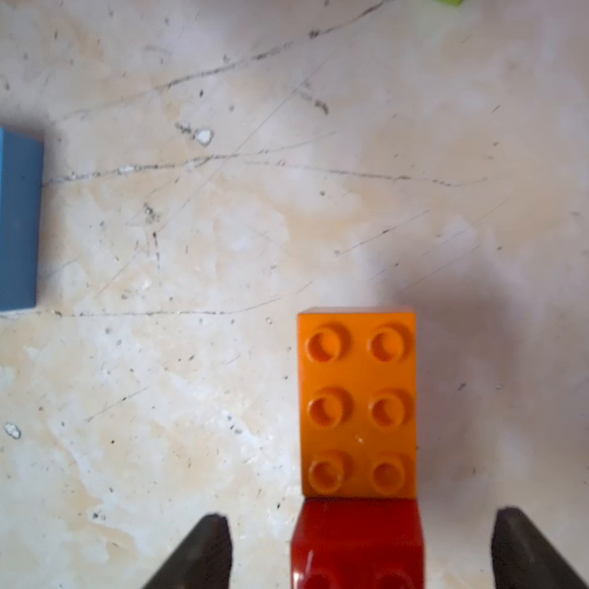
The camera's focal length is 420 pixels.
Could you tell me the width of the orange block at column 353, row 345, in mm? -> Approximately 30 mm
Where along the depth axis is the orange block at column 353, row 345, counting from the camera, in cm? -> Approximately 11.2 cm
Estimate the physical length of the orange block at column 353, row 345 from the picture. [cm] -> Approximately 4.7 cm
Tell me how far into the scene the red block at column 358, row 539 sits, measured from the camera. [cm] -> Approximately 9.8 cm
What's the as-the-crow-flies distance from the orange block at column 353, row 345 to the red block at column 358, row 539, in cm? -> Approximately 4.3 cm
